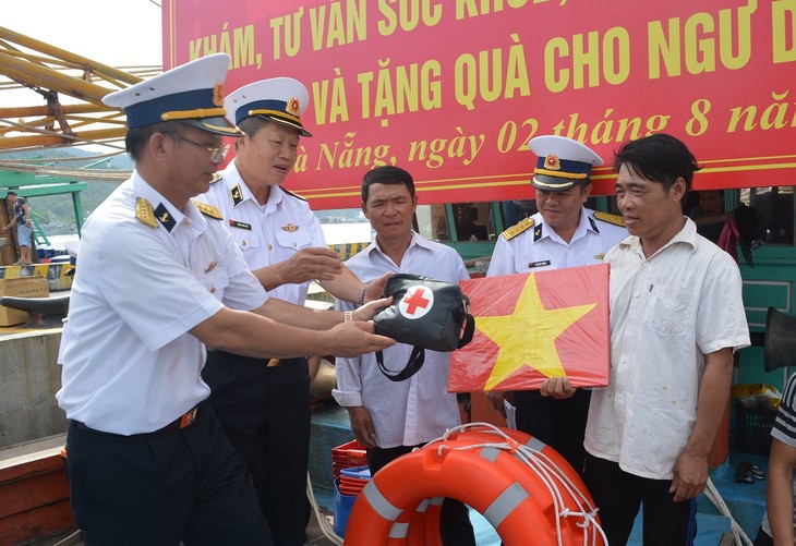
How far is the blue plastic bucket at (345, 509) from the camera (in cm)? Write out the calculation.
Opposite edges: (338, 480), (337, 535)
Physical span ~ 29.9 cm
Apparent span = sqrt((338 - 337)**2 + (535 - 480)**2) = 55 px
Focal length ~ 690 px
Distance = focal length * physical span / apparent span = 690 * 29.9 / 55 = 375.1 cm
